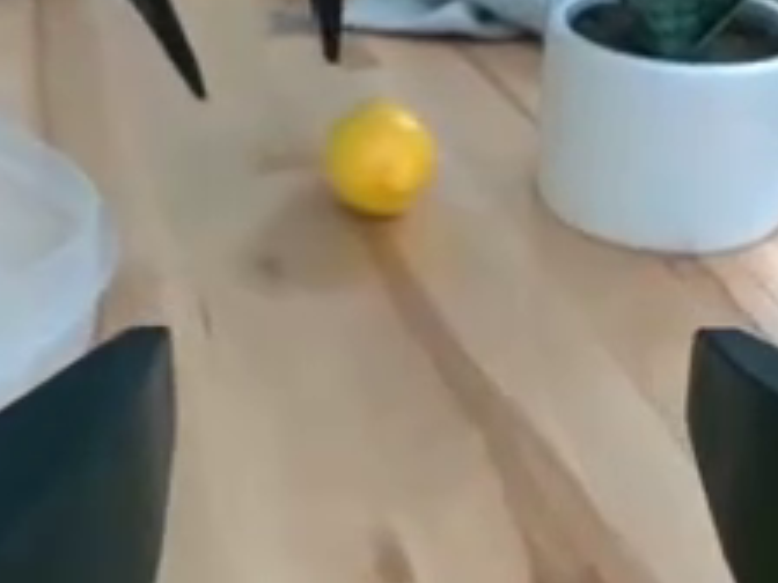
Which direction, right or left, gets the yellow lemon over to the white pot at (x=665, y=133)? right
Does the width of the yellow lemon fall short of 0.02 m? no
